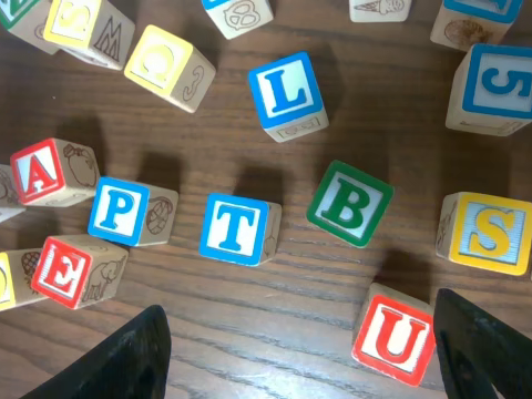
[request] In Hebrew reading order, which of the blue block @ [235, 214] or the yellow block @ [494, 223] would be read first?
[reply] The yellow block
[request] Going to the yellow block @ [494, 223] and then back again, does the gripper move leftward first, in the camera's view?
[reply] No
